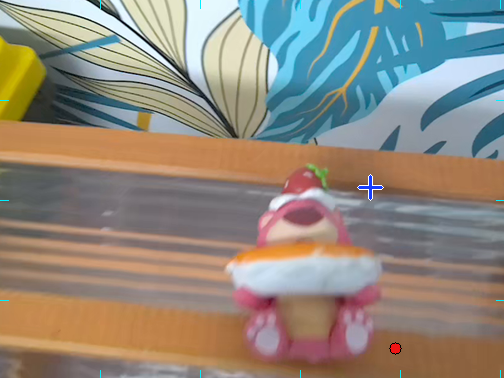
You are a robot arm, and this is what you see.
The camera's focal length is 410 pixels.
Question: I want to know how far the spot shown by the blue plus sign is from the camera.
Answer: 19.8 cm from the camera.

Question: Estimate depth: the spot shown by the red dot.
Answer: 15.7 cm from the camera.

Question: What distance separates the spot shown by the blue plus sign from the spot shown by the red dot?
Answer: Just about 7.2 cm.

